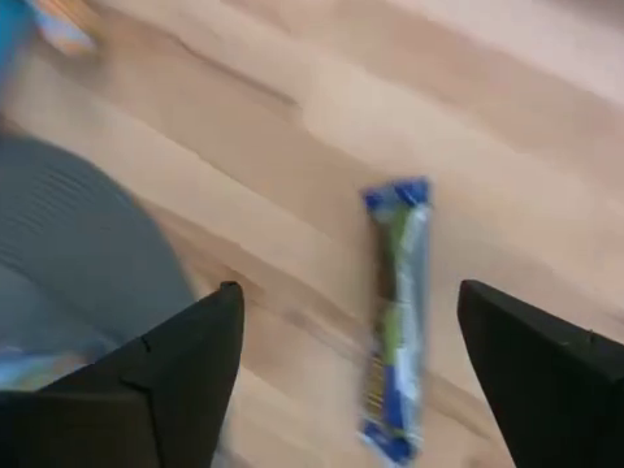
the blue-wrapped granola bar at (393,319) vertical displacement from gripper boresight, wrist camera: Down 5 cm.
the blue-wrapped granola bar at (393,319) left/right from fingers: Right 2 cm.
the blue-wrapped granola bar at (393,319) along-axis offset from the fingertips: 7 cm.
